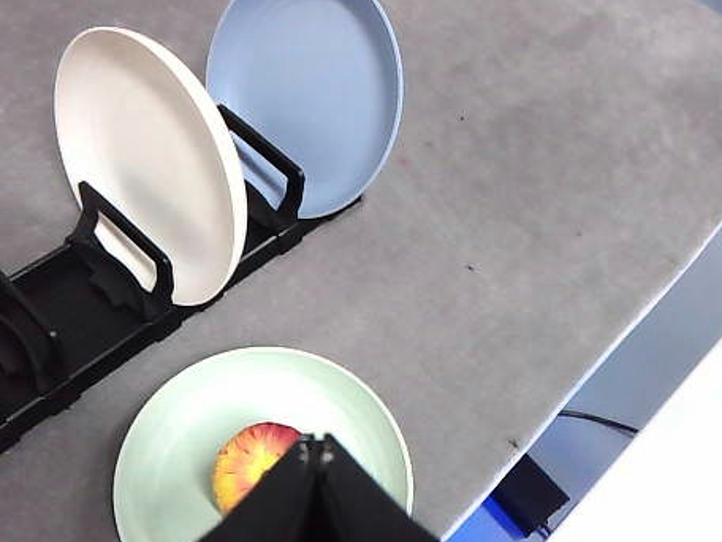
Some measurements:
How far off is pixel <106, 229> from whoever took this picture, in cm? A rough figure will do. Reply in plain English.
Pixel <106, 229> appears at a camera distance of 57 cm.
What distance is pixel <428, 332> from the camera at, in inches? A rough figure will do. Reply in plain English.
The depth of pixel <428, 332> is 23 in.
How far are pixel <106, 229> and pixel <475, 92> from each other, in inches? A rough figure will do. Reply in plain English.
The real-world distance between pixel <106, 229> and pixel <475, 92> is approximately 16 in.
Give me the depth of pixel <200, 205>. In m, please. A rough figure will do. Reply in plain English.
Pixel <200, 205> lies at roughly 0.51 m from the camera.
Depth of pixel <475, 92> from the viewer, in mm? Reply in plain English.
In camera coordinates, pixel <475, 92> has a depth of 752 mm.
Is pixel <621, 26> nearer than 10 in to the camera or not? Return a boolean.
False
